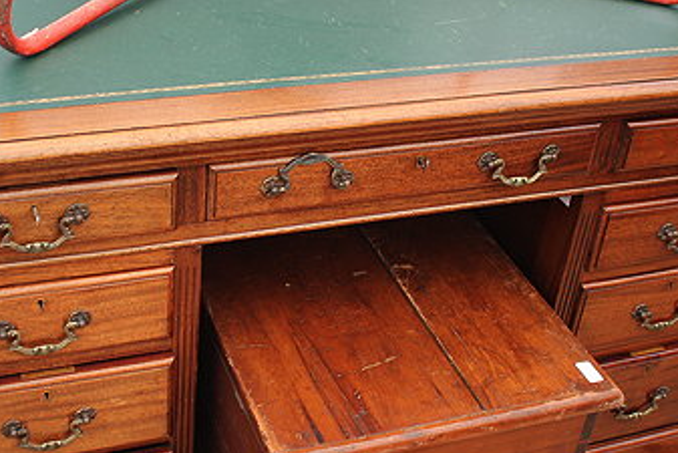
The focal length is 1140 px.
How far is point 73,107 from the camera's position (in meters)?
1.45

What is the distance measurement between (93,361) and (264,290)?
328 mm

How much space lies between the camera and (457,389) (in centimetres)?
170

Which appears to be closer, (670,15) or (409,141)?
(409,141)

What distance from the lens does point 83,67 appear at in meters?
1.54

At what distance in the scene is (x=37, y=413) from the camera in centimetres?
164

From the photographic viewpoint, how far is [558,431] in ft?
5.74

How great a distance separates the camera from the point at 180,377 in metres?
1.72

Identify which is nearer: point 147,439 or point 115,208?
point 115,208

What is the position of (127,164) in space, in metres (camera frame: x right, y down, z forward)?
(-0.27, -0.08, 1.45)

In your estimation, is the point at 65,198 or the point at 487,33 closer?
the point at 65,198

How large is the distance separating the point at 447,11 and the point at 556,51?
191mm

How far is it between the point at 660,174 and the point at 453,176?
0.39 meters

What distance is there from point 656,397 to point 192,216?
1069 mm

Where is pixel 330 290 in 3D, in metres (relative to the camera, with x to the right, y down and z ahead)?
(-0.01, 0.11, 1.87)

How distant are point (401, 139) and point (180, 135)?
33cm

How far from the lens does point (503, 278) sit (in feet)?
6.38

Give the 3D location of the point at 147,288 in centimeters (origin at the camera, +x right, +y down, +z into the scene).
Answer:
(-27, 9, 159)

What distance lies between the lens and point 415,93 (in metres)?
1.57

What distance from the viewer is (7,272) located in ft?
4.87

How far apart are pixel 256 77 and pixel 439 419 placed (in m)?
0.55
